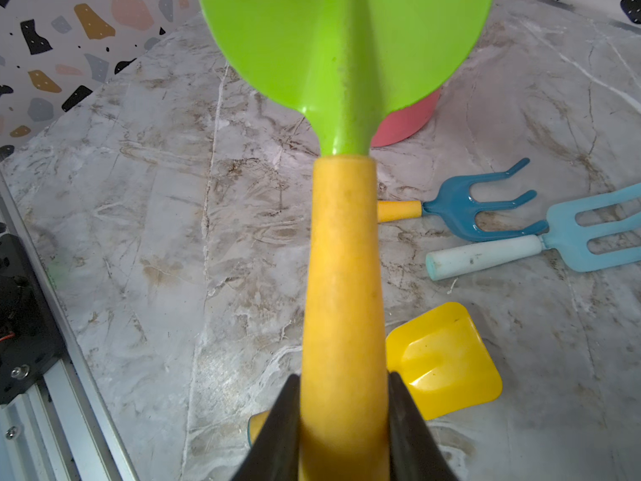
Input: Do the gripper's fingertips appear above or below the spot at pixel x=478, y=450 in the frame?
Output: above
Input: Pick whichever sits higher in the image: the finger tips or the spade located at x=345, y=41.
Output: the spade located at x=345, y=41
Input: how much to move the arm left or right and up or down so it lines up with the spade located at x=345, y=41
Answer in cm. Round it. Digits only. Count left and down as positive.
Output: (+0, -10)
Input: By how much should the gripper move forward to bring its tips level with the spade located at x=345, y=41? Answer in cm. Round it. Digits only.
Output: 3
